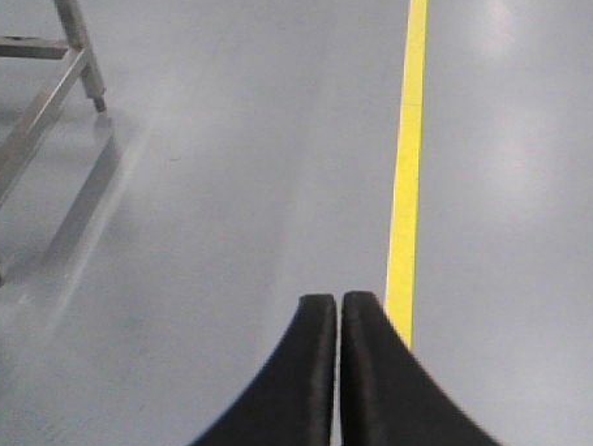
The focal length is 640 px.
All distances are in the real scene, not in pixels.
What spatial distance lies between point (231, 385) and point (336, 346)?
1151mm

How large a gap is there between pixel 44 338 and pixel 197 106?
0.735 m

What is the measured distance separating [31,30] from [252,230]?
1.083 m

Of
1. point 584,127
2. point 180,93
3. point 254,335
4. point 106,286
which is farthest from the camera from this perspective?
point 180,93

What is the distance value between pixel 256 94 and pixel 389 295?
74.2 cm

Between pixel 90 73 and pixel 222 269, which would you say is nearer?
pixel 222 269

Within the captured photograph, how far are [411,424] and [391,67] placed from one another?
1853mm

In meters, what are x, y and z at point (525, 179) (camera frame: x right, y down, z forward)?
(0.555, -0.105, 1.530)

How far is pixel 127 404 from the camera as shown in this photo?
1.195m

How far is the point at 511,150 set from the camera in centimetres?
159.7

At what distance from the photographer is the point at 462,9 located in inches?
80.60

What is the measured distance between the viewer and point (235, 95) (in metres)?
1.775

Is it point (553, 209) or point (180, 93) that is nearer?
point (553, 209)

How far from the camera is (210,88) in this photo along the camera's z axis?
1805 mm

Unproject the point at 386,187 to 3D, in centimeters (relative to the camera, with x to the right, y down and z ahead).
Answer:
(21.5, -8.6, 152.9)

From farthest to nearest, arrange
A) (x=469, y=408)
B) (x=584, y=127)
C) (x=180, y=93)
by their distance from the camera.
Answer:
(x=180, y=93), (x=584, y=127), (x=469, y=408)

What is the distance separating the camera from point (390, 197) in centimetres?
150.3

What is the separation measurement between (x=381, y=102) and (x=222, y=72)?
0.470 meters

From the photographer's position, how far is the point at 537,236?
1412 mm

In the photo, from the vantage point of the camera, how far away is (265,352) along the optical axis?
125.1 cm

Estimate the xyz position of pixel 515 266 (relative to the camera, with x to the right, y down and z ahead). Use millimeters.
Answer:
(467, 94, 1360)

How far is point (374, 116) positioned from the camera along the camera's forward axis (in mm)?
1699
